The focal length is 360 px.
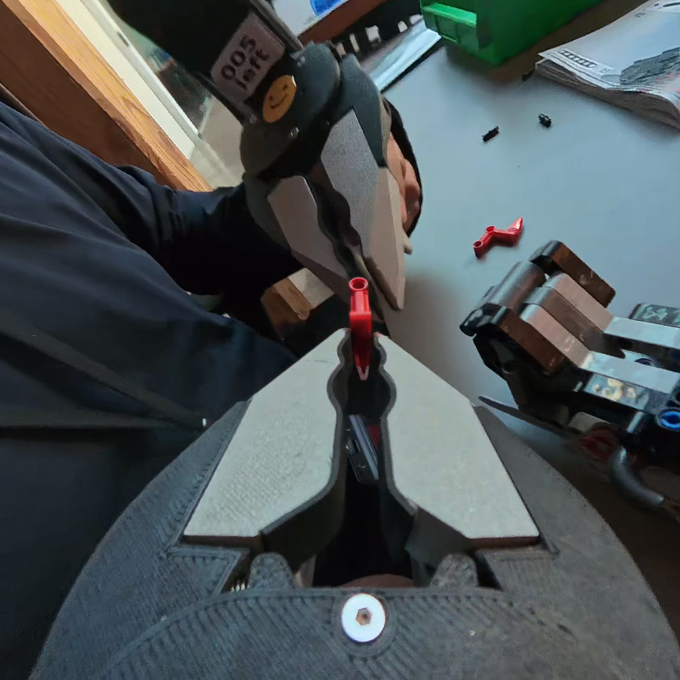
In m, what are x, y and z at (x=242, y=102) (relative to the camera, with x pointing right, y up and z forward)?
(-0.054, 0.135, 0.226)

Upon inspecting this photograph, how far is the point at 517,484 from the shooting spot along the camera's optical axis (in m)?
0.069

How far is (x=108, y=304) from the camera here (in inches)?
9.82

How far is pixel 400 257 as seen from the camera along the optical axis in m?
0.164

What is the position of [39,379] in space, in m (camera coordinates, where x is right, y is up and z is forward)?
(-0.155, -0.022, 0.198)

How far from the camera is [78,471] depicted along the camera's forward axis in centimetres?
18.7

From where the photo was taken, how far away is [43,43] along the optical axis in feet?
2.393

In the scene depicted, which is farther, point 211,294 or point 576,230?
point 211,294

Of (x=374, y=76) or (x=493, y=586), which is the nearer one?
(x=493, y=586)

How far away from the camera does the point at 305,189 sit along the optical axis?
0.196 meters

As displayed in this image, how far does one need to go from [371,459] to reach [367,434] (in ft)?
0.057

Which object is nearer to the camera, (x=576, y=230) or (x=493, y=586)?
(x=493, y=586)

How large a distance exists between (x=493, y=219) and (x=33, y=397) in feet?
1.041

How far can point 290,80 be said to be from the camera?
212mm

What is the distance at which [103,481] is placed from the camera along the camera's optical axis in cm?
19.2

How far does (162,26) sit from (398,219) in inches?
5.17

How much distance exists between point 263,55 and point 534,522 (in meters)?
0.246
